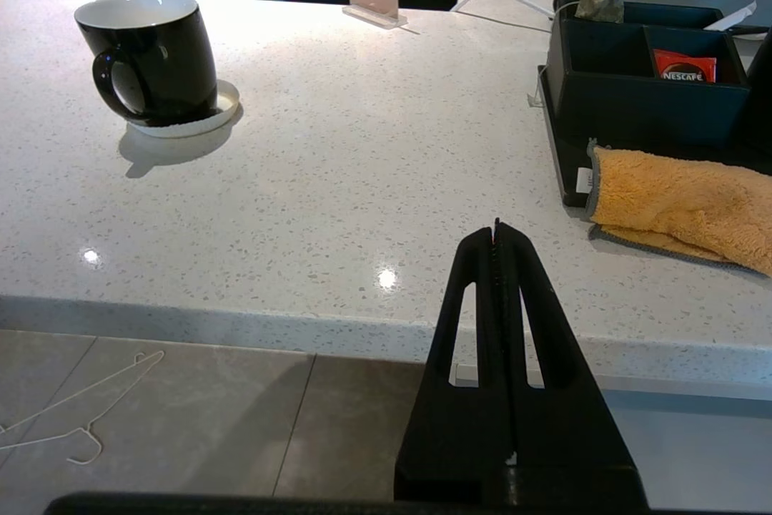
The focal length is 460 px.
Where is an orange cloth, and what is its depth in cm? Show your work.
Pixel: (698, 207)
Edges: (684, 254), (707, 160)
Size in pixels = √((707 − 684)² + (254 − 160)²) = 97 px
Real size ≈ 6.8 cm
Depth = focal length × real size ÷ size in pixels = 460 × 6.8 ÷ 97 = 32.2 cm
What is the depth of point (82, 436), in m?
1.064
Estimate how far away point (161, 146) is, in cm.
39.3
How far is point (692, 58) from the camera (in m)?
0.430
